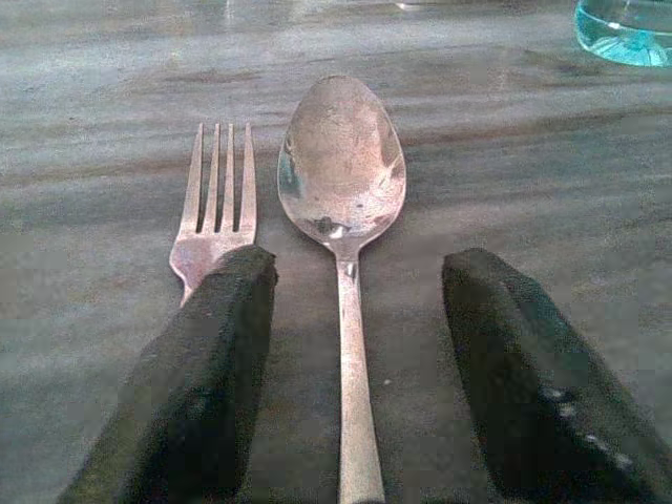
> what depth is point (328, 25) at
Around 9.8 inches
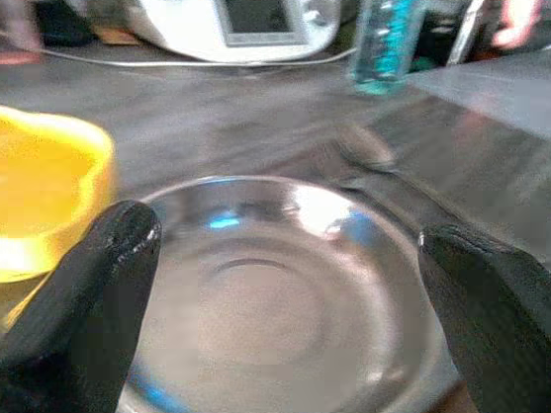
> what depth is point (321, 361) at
Around 7.3 inches
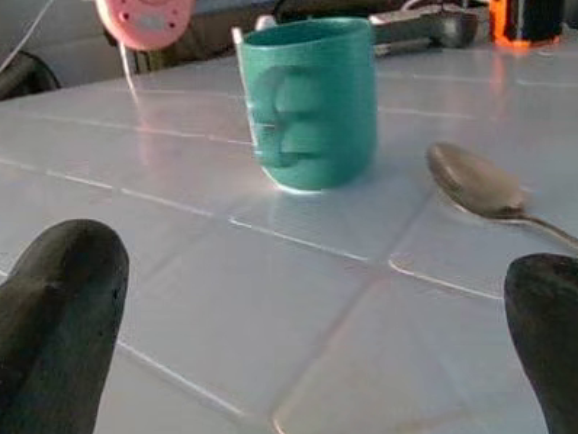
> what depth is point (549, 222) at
Around 11.7 inches
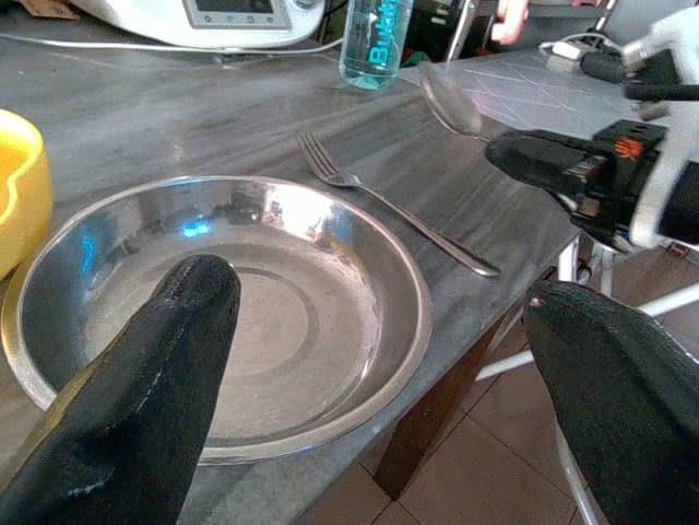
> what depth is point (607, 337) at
Around 2.9 inches
